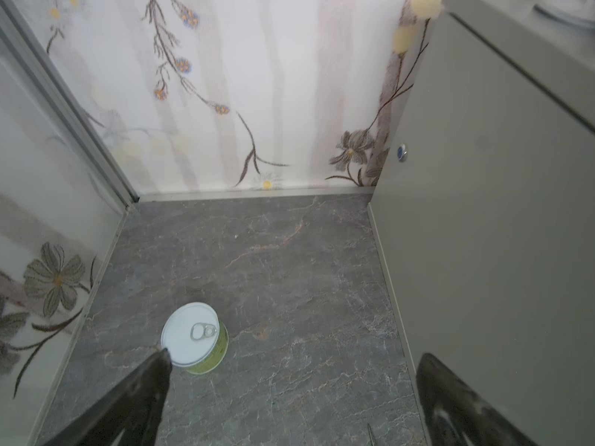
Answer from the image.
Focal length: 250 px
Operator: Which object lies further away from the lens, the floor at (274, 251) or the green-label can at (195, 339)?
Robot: The floor
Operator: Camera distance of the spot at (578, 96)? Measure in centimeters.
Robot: Approx. 15.2 cm
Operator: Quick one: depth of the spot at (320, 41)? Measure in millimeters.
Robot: Approx. 383 mm
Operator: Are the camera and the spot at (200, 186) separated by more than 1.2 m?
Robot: No
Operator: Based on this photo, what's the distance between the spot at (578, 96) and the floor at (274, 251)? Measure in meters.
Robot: Approx. 0.404 m
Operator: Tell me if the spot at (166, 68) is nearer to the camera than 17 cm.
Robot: No
